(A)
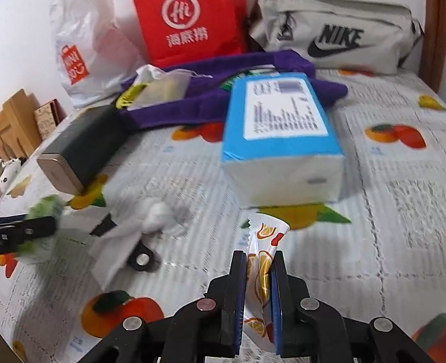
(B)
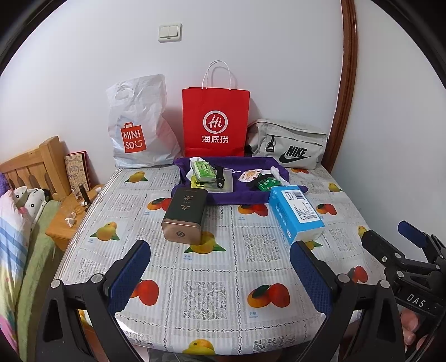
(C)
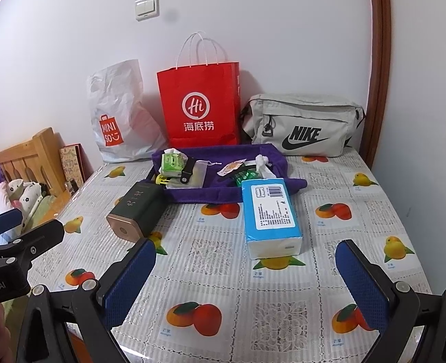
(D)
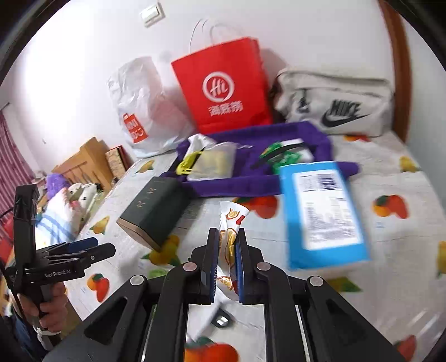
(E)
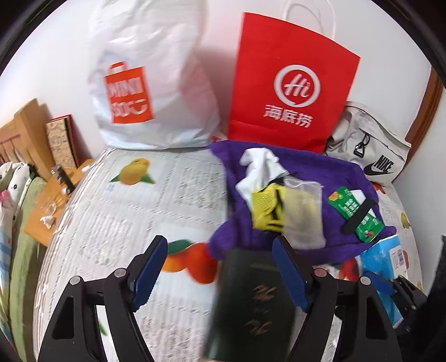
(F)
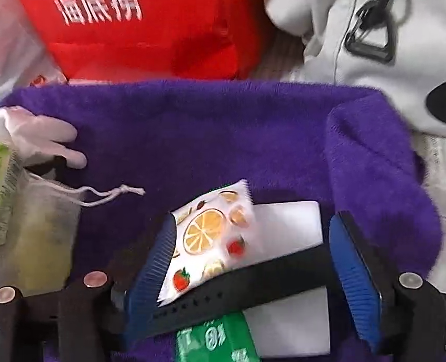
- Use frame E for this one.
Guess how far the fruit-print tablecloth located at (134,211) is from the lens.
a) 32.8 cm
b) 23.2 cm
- b
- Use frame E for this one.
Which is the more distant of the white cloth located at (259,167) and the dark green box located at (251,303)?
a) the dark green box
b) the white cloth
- b
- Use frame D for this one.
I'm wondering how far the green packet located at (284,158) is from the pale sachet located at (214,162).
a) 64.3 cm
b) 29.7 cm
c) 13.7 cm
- c
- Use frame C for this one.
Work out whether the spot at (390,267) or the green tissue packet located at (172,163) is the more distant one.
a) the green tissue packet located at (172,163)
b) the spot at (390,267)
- a
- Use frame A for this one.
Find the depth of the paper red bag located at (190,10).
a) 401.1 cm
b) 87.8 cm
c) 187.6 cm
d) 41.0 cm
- d
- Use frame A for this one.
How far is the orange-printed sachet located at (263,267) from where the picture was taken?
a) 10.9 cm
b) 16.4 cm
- a
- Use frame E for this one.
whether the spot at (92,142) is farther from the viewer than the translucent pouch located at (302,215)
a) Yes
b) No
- a
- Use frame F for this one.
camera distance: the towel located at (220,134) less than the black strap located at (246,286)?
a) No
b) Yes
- a
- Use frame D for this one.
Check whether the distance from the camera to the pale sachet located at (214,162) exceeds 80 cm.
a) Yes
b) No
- b
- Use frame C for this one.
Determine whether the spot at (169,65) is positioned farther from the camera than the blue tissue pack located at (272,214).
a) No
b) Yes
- b
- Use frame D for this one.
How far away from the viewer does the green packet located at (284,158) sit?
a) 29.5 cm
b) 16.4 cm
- a
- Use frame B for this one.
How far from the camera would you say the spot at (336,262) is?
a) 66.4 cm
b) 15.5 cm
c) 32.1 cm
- c
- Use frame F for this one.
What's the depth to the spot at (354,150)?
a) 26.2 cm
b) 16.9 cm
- b
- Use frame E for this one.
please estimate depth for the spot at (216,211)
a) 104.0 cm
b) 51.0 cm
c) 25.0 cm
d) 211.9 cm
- c
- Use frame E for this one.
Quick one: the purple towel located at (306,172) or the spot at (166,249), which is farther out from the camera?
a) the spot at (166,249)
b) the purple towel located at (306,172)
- b
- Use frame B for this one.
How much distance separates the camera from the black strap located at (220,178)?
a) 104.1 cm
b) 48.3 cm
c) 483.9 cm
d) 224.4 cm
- b
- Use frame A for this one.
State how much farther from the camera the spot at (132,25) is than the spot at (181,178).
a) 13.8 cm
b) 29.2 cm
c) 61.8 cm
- b
